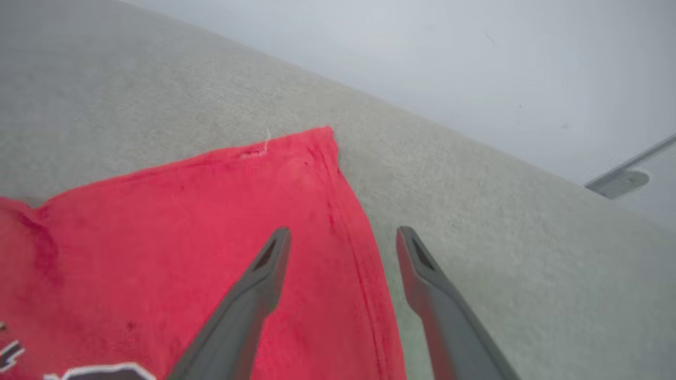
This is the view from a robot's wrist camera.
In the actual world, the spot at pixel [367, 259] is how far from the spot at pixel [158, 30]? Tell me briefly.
Going straight from the spot at pixel [367, 259] to the spot at pixel [158, 30] covers 34.6 cm.
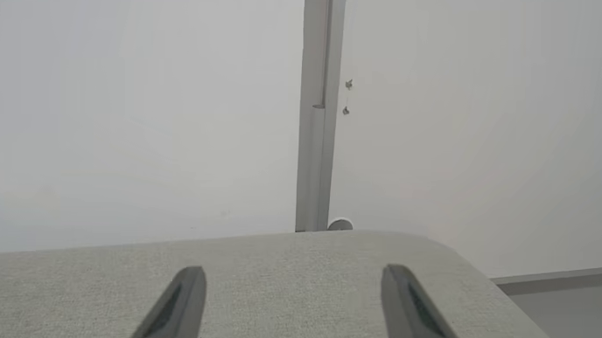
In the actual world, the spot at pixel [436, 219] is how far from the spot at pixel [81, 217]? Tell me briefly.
Going straight from the spot at pixel [436, 219] to the spot at pixel [81, 217] covers 56.9 cm.
